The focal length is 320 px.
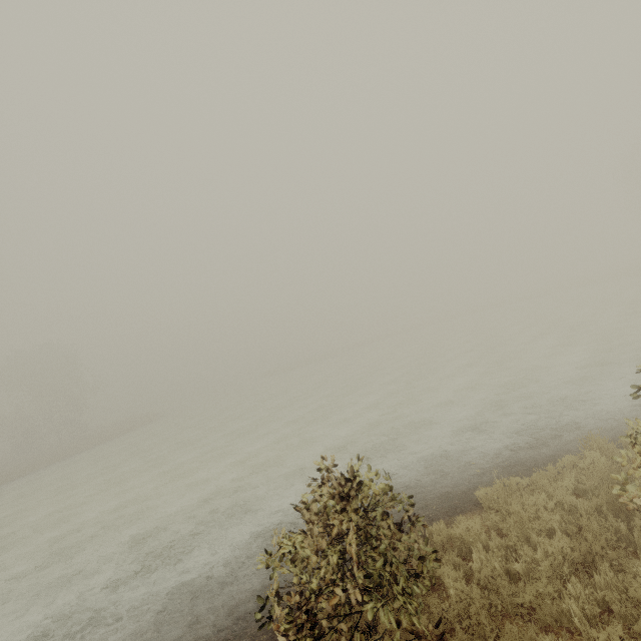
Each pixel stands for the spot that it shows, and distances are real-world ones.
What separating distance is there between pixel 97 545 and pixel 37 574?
1.64 m

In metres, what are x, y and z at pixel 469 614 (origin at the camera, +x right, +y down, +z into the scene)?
(1.98, 3.91, 4.27)

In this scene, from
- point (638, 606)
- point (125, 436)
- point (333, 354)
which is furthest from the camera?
point (333, 354)

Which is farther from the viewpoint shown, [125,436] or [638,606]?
[125,436]

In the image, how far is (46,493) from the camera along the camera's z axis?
21.3 m

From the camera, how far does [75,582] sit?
29.8 feet

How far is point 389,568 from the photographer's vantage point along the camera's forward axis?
12.8 ft

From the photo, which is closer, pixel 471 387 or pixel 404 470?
pixel 404 470

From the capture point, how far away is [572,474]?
662cm

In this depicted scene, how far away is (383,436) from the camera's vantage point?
13078 millimetres

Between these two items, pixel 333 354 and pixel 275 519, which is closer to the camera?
pixel 275 519

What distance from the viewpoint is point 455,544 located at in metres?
5.62

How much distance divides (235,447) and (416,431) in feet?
36.9

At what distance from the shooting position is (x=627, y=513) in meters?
4.97

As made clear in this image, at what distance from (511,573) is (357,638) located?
2714mm

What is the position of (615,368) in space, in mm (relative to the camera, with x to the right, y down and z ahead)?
(11698, 1887, 12711)

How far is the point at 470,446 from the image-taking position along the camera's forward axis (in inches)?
385

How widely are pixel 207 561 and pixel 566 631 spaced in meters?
7.46

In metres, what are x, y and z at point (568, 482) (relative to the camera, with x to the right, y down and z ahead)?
(4.73, 3.09, 6.12)

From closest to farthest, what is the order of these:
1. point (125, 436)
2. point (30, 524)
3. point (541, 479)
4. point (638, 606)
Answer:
point (638, 606) → point (541, 479) → point (30, 524) → point (125, 436)

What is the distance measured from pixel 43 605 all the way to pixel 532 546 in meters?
11.8
